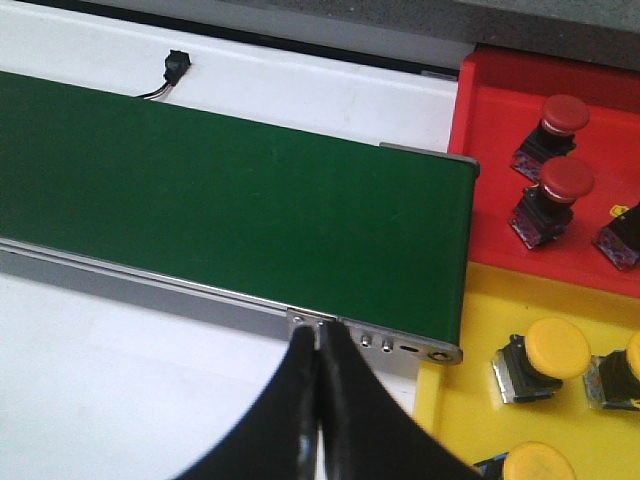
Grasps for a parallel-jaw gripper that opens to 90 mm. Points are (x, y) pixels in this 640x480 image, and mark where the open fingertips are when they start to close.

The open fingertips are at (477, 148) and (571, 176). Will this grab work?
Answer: No

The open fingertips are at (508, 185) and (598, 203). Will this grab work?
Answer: Yes

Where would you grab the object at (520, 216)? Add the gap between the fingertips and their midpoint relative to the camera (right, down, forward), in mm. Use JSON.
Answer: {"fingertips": [[514, 170], [586, 234]], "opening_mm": 73, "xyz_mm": [180, -21, 385]}

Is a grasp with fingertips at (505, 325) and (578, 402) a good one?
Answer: Yes

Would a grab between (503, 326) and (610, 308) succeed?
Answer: No

